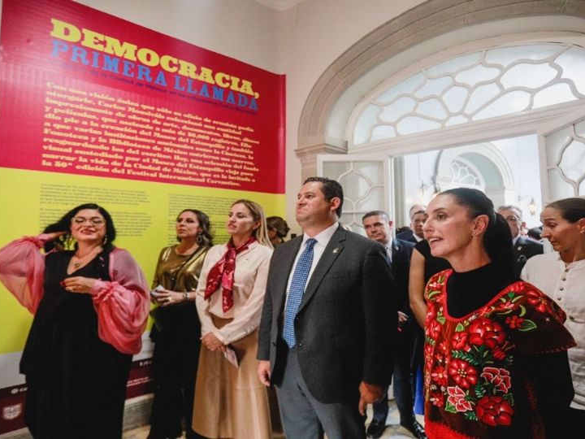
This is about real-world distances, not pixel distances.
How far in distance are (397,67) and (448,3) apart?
80cm

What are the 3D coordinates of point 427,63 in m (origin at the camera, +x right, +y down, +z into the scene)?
(1.37, -1.58, 3.87)

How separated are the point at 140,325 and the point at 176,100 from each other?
6.64 feet

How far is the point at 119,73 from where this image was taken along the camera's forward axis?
11.0ft

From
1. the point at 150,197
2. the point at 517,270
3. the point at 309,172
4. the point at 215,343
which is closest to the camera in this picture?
the point at 215,343

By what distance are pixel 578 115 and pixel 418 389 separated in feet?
7.63

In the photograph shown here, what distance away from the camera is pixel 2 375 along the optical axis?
272 centimetres

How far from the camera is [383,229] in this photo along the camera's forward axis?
121 inches

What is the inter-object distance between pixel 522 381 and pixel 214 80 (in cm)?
368

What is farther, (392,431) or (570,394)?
(392,431)

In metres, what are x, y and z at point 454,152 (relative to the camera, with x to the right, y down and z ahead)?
(3.67, -1.51, 8.63)

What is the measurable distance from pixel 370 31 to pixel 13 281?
3659mm

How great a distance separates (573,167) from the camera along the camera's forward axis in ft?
8.65

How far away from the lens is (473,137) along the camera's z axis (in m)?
3.53

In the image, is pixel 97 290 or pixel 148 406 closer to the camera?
pixel 97 290

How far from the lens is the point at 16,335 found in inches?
109

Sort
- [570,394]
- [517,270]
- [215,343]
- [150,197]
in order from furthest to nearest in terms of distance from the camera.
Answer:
[150,197], [517,270], [215,343], [570,394]

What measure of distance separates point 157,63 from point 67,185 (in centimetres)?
134

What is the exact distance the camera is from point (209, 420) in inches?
100

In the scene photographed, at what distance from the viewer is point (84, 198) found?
306cm

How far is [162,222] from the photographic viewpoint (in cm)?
346

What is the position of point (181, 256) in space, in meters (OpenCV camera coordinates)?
(-0.86, 0.29, 3.12)

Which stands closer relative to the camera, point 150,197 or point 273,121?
point 150,197
